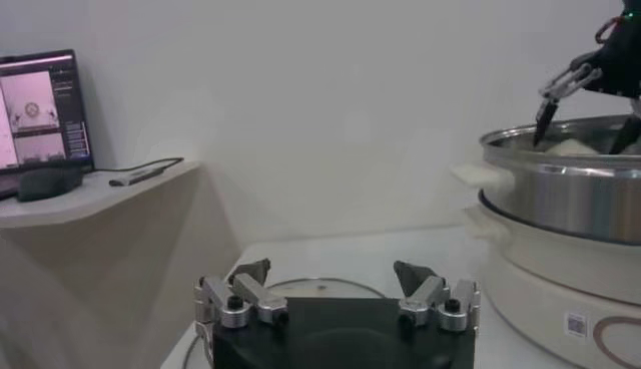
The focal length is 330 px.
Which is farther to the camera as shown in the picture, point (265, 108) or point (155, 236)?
point (155, 236)

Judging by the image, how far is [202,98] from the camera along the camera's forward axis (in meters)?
0.692

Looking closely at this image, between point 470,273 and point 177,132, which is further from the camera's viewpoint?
point 177,132

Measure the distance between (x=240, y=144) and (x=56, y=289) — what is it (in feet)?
2.141

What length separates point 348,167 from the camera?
2.269 ft

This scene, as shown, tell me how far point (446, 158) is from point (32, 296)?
110.1 centimetres

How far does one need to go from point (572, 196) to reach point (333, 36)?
497 mm

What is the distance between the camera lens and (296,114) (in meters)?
0.678

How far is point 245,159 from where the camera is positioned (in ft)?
2.340

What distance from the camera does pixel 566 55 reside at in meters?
0.593

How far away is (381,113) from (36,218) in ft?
1.870

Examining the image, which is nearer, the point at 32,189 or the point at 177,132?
the point at 32,189

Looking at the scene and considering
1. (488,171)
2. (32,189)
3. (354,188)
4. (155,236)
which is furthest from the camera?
(155,236)

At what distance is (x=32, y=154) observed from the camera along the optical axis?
71.4cm

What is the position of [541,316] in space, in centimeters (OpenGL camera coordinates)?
(23.1, -13.7, -34.4)

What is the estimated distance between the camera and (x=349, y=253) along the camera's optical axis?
63.7cm

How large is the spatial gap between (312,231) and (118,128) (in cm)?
48.9

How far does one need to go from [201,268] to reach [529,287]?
2.244 feet

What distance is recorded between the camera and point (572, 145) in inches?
17.13

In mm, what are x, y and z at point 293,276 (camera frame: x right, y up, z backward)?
(-50, -160, -586)

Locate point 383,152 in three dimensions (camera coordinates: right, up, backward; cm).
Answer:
(12.5, 6.7, -67.6)

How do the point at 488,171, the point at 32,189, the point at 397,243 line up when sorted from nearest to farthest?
1. the point at 488,171
2. the point at 32,189
3. the point at 397,243

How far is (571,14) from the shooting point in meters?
0.578
